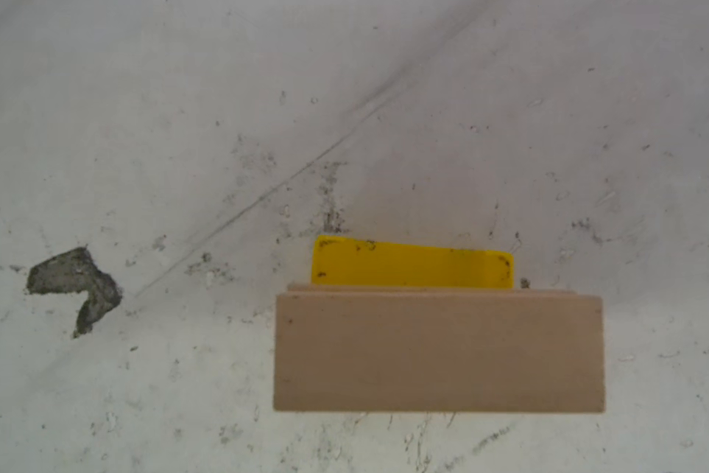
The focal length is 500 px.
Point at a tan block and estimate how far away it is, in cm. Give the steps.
Pixel: (439, 351)
Opposite edges: (275, 348), (604, 350)
Size in pixels = √((604 - 275)² + (350 - 348)²) = 329 px
Real size ≈ 7.3 cm
Distance = focal length · real size / size in pixels = 500 · 7.3 / 329 = 11.1 cm
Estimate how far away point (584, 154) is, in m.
0.176
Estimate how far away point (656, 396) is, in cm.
16.9
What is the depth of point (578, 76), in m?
0.178
